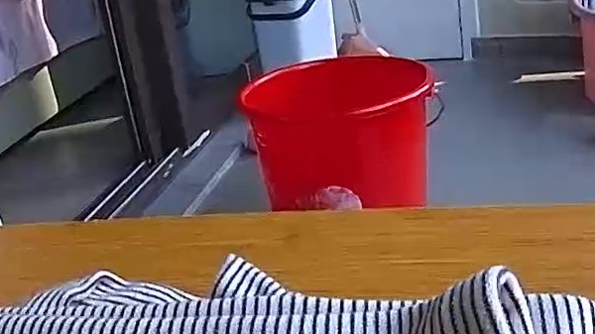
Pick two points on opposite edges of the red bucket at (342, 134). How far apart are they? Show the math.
Real size ≈ 29.7 cm
Edges: (246, 134), (427, 128)
Size in the image = √((427 − 246)² + (134 − 128)²) = 181 px
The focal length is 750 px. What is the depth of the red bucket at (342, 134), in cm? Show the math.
Distance = focal length × real size / size in the image = 750 × 29.7 / 181 = 123.1 cm
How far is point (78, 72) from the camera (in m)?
2.340
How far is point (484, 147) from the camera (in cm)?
176.1
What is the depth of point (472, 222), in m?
0.342
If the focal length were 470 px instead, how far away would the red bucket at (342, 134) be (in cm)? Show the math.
Distance = focal length × real size / size in the image = 470 × 29.7 / 181 = 77.1 cm
